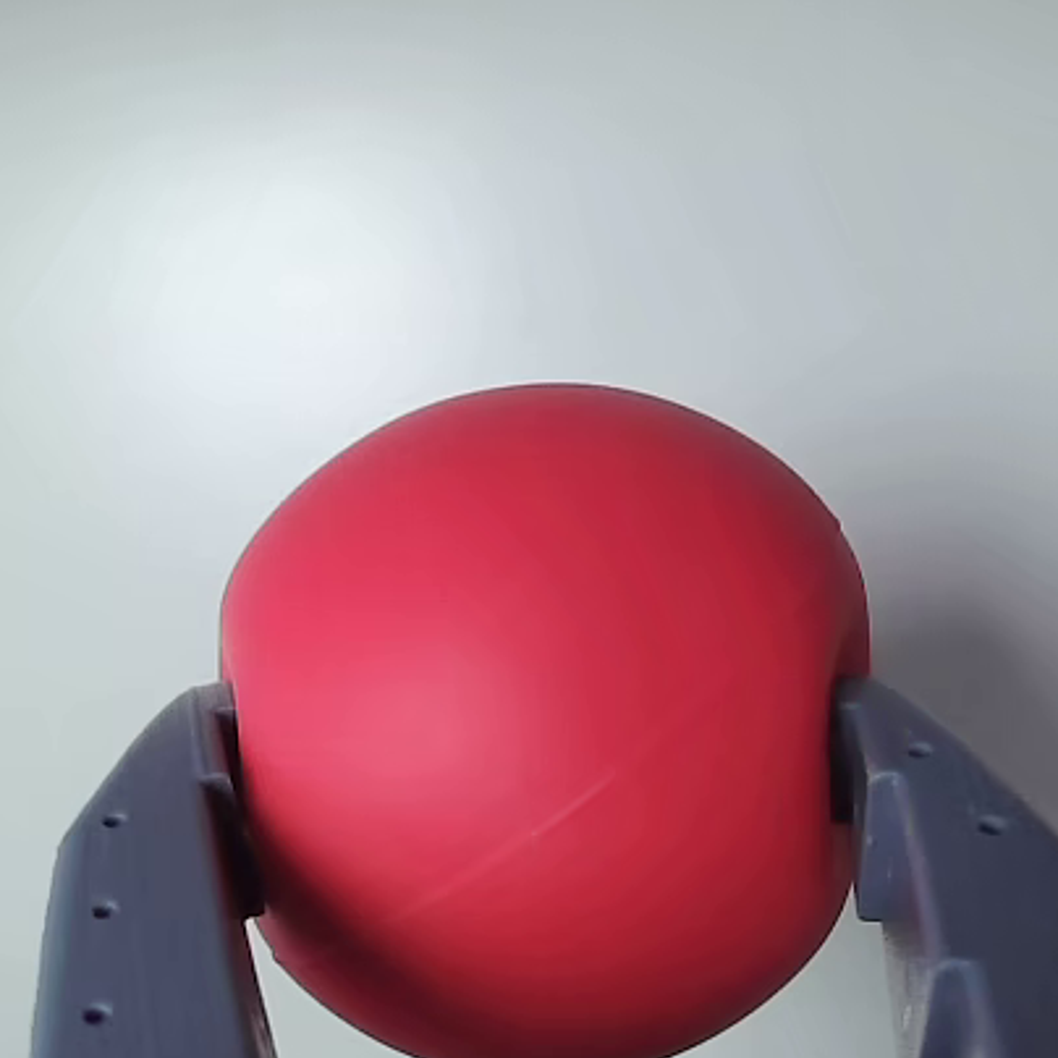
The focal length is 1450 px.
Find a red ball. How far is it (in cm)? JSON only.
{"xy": [543, 635], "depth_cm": 11.1}
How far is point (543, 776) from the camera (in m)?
0.108
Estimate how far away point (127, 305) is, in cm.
24.9
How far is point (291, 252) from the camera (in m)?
0.250
